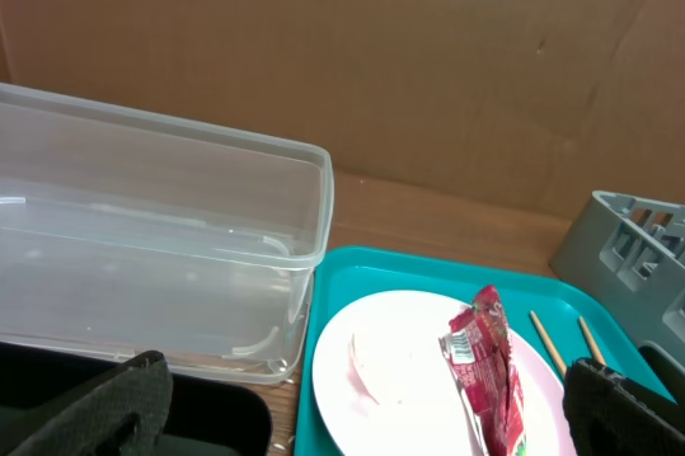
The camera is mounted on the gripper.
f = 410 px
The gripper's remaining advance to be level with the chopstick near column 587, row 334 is 0.24 m.
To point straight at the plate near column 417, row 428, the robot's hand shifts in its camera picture down.
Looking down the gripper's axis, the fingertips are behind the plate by 0.11 m.
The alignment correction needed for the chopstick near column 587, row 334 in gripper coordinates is 0.21 m to the right and 0.19 m down.
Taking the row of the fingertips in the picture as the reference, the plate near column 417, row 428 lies below it.
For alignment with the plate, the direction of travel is right.
